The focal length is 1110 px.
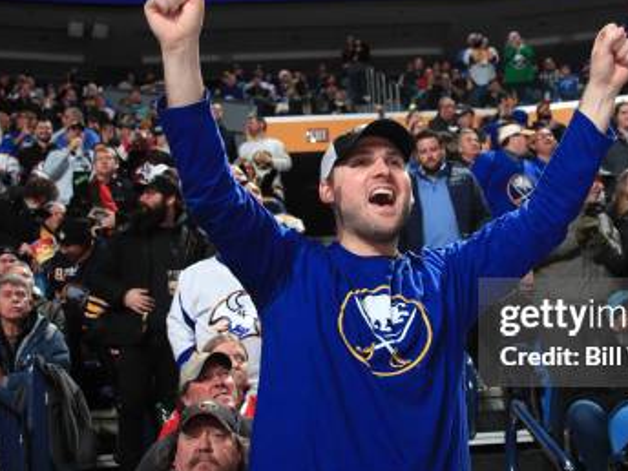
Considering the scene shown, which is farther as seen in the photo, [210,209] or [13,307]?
[13,307]

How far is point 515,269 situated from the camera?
7.31 ft

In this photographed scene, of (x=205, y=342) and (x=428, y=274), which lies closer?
(x=428, y=274)

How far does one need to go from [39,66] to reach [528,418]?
19588mm

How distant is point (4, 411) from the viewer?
14.6ft

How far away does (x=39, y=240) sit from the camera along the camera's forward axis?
7596mm

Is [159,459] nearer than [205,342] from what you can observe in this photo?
Yes

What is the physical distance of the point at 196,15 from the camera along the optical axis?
2032 millimetres

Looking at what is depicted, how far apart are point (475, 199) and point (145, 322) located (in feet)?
8.48

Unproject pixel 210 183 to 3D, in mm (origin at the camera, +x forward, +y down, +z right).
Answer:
(2040, -96, -189)

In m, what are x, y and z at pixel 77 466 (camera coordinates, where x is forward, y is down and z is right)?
(4.93, 1.01, -1.03)

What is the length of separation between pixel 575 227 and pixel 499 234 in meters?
3.84

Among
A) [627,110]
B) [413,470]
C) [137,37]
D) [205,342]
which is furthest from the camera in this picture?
[137,37]

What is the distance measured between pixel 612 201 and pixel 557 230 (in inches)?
165

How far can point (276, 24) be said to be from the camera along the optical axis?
23.5 metres

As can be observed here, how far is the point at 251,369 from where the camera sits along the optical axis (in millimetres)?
4892

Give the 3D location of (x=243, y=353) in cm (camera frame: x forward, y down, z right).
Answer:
(462, 49, -29)

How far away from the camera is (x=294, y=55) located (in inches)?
931

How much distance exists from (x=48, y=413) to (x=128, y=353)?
0.76 meters

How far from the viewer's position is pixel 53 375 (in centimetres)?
495

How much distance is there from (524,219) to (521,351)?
3.87 meters

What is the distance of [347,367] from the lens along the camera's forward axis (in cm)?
203

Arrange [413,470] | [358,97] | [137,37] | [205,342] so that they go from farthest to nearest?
[137,37] > [358,97] > [205,342] > [413,470]
